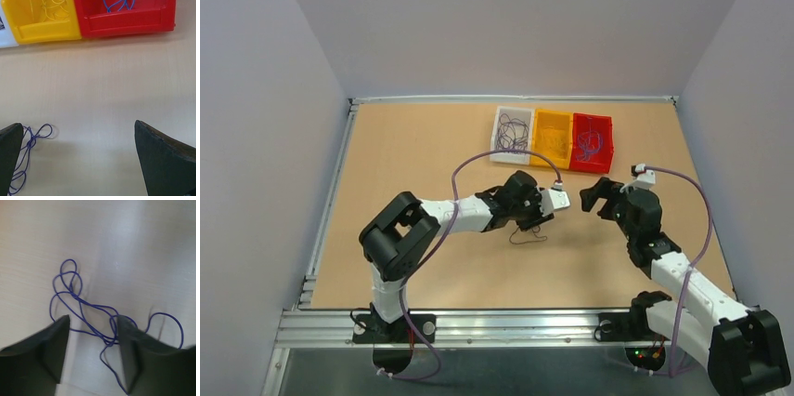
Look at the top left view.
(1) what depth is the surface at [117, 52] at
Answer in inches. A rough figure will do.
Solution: 11in
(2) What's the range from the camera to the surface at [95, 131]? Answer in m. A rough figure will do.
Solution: 0.26m
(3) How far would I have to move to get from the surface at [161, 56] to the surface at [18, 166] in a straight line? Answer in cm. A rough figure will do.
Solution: 25cm
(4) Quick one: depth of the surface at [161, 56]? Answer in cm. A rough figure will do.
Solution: 25cm
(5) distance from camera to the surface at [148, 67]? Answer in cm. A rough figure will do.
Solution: 26cm
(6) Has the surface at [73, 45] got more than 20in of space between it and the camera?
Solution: No
